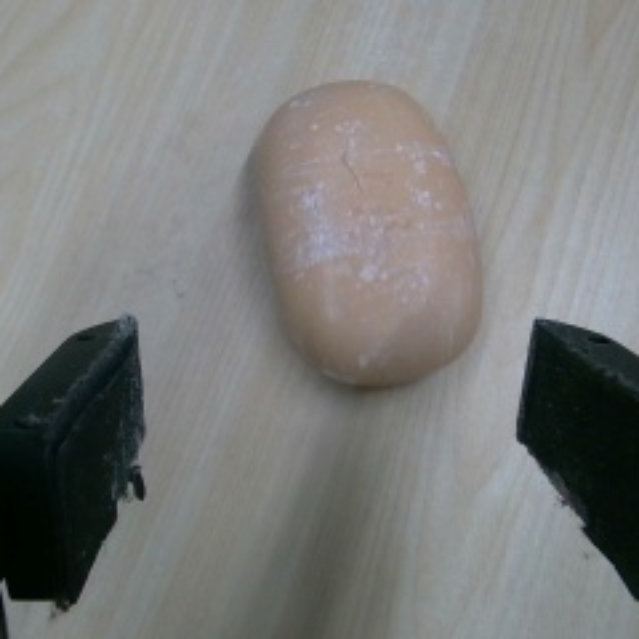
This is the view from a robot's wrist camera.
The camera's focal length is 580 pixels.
Can you estimate how wide the soap bar at pixel [366, 227] actually is? Roughly is fine. Answer in a sentence. I'd put it at 0.06 m.
What size is the soap bar at pixel [366, 227] along its longest edge? Roughly is fine. Tell me briefly. Roughly 0.09 m.
